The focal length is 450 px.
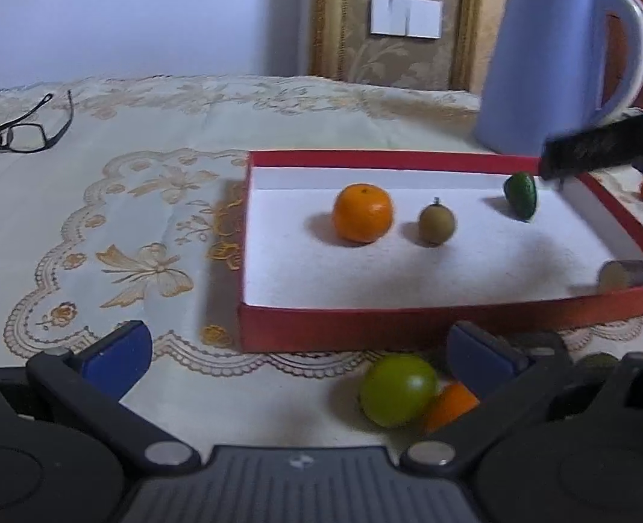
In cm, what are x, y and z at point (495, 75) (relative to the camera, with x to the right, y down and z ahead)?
(21.2, -21.8, 47.9)

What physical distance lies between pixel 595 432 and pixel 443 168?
355 millimetres

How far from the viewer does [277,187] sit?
14.95 inches

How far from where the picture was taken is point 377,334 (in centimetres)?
23.3

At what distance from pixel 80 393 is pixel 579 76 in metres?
0.531

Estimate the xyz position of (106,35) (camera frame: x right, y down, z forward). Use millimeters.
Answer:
(-475, -492, 821)

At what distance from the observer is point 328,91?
2.112 ft

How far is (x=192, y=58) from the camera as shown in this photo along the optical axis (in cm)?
90.8

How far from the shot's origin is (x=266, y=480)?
0.191 ft

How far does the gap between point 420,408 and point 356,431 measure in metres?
0.033

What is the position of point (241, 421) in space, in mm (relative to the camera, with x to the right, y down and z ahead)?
(-37, 77, 201)

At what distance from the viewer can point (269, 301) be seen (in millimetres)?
268

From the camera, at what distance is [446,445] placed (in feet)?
0.217

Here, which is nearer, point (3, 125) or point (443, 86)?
point (3, 125)

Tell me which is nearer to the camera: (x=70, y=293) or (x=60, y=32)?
(x=70, y=293)

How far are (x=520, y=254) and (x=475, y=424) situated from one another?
0.289 metres

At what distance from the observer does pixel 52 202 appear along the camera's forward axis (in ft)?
1.118

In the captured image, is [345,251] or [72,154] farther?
[72,154]

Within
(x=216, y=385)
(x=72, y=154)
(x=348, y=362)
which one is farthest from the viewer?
(x=72, y=154)

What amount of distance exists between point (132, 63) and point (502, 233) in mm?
882

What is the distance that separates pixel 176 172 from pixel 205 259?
139 mm

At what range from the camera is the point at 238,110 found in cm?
54.3

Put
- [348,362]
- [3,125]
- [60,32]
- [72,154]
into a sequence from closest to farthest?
[348,362] < [72,154] < [3,125] < [60,32]
